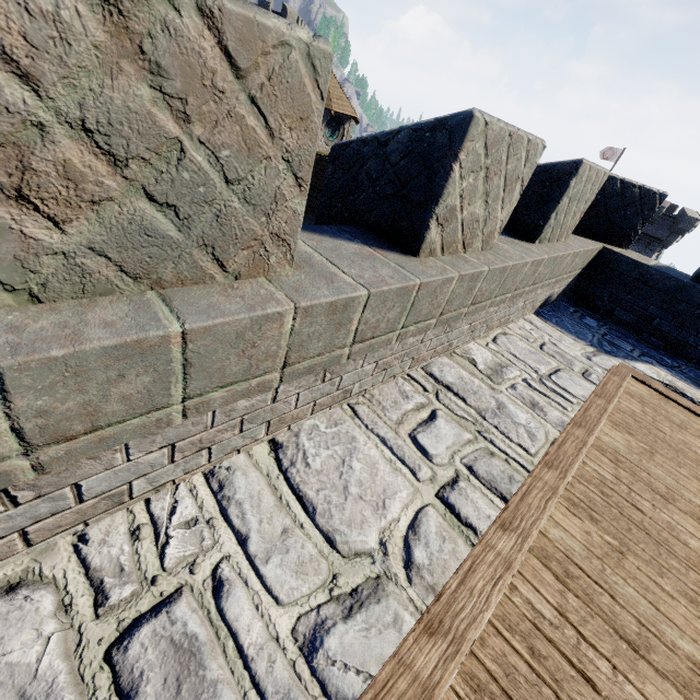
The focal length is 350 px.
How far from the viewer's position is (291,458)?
86.2 inches

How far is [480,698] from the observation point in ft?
4.95

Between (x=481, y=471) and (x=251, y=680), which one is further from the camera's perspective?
(x=481, y=471)

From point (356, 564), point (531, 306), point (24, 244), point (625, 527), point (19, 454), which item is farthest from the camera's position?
point (531, 306)

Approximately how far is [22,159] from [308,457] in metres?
1.87

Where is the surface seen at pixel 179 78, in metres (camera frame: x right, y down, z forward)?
(-0.53, -0.85, 1.10)

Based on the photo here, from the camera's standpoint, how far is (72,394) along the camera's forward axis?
46.3 inches

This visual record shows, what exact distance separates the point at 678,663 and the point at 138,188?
337 cm

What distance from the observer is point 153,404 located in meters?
1.43

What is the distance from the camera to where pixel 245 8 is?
3.68 ft

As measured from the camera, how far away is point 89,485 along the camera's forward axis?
57.9 inches

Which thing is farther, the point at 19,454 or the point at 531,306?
the point at 531,306

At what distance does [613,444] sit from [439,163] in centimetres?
295

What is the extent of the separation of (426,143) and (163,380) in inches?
87.9

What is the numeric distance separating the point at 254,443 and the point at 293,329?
2.79 feet

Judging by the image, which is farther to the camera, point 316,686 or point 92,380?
point 316,686

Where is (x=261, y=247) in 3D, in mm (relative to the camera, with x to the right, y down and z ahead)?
(-422, -490, 1677)

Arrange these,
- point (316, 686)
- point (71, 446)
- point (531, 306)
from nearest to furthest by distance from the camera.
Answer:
point (71, 446) → point (316, 686) → point (531, 306)

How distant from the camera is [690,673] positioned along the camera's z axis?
1.83 m

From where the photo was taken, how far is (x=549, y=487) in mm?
2547

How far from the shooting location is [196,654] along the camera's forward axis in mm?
1373

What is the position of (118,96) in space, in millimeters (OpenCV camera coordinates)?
(-679, -743, 1027)

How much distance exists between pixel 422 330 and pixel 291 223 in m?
1.53
